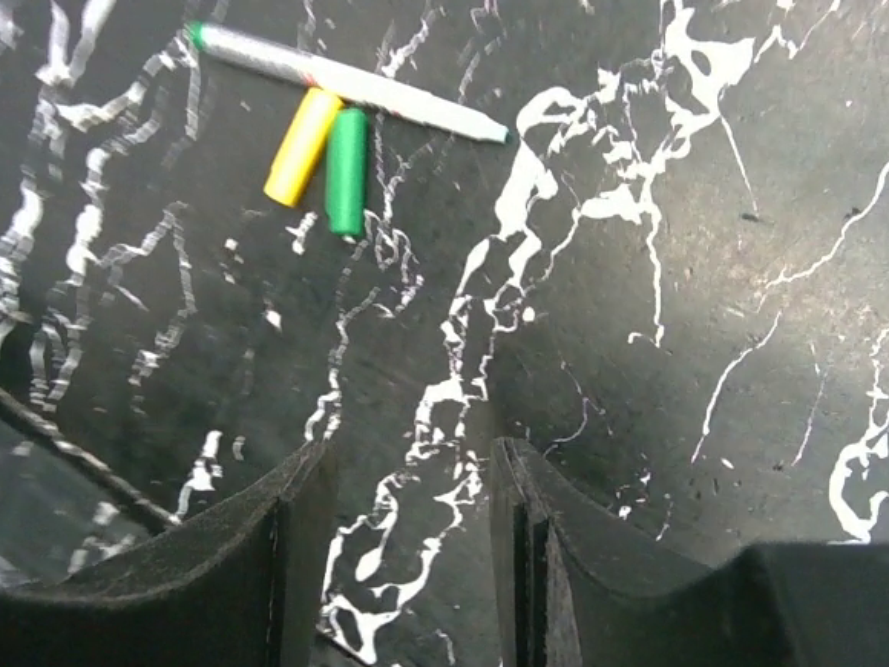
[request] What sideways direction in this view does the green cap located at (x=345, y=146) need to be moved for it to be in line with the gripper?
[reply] right
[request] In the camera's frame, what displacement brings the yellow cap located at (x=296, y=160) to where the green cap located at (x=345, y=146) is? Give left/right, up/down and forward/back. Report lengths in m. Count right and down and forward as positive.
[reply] [0.019, -0.002, -0.008]
